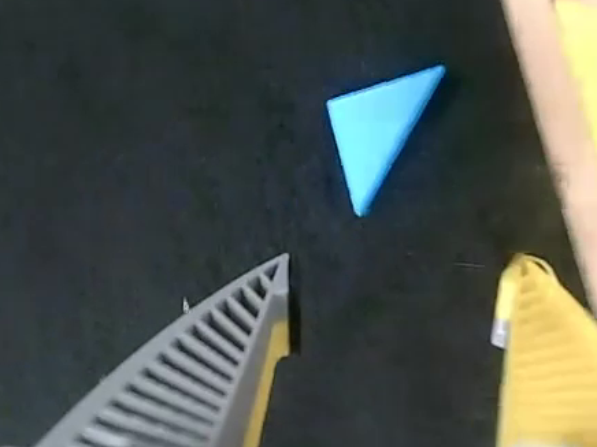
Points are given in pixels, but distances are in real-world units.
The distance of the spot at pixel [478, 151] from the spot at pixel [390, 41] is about 4 cm.
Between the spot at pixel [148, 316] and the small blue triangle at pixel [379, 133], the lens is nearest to the small blue triangle at pixel [379, 133].
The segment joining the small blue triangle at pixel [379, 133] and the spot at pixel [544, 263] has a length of 6 cm.
